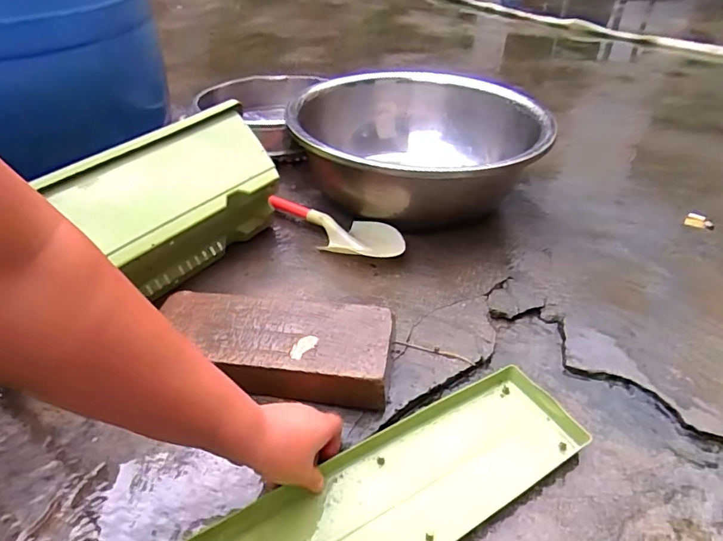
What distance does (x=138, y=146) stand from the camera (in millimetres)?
710

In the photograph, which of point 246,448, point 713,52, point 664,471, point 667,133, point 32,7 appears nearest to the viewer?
point 246,448

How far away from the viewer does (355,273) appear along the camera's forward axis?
0.749 m

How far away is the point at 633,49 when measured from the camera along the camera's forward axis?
2083 millimetres

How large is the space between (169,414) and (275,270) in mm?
418

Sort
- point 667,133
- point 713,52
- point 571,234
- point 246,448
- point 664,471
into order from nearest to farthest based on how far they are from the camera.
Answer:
point 246,448 → point 664,471 → point 571,234 → point 667,133 → point 713,52

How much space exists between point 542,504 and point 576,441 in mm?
81

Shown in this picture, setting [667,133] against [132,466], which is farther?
[667,133]

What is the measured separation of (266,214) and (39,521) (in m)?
0.500

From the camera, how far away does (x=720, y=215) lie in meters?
0.883

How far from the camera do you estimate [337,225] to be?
2.634 ft

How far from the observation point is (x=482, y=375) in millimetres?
615

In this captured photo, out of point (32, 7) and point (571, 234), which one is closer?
point (32, 7)

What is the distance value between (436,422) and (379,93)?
655 millimetres

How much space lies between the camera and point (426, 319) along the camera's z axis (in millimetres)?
670

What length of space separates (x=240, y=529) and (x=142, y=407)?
7.66 inches

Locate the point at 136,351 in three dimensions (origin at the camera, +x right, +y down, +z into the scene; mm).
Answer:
(-154, 56, 330)

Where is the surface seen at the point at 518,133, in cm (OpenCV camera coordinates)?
(30.1, -26.3, 92.5)

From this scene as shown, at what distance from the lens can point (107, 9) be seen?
700mm

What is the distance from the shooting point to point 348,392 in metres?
0.534

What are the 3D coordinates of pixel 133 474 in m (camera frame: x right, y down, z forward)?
(-0.241, 0.216, 0.509)

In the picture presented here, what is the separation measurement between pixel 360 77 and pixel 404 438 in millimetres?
750

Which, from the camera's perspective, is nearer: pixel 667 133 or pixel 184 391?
pixel 184 391
